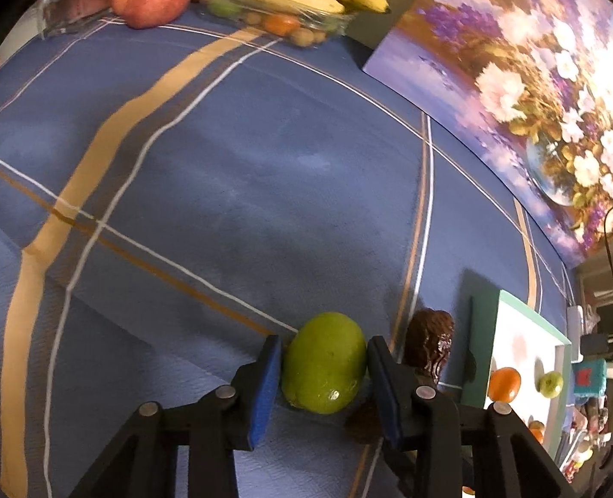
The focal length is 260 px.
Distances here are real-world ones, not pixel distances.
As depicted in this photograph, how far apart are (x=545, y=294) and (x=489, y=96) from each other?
0.957 feet

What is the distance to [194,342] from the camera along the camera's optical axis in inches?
4.55

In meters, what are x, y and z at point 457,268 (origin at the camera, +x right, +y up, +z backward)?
(0.129, -0.015, -0.198)

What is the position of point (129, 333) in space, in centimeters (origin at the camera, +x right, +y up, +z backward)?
(-8.9, -3.9, -10.5)

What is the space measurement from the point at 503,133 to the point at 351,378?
0.354 metres

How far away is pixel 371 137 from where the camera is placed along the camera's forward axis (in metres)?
0.209

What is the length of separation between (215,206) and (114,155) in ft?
0.266

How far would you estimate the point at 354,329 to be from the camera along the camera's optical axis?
0.119 m

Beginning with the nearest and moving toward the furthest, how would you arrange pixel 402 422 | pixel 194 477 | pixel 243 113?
pixel 194 477 < pixel 402 422 < pixel 243 113

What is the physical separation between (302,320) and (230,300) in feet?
0.133

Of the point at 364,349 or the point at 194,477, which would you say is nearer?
the point at 194,477

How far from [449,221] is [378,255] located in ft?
0.313

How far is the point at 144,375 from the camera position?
3.95 inches

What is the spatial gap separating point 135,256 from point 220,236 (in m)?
0.049

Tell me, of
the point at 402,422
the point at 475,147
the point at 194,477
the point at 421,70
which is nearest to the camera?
the point at 194,477

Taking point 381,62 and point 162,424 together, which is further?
point 381,62

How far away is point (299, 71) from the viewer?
21.1cm

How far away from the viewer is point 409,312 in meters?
0.168

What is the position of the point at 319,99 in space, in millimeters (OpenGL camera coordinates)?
(9, 131, -204)

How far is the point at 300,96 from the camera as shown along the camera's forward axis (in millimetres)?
197

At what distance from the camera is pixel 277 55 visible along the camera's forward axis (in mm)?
213

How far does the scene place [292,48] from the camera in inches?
8.94

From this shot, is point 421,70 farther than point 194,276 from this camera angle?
Yes
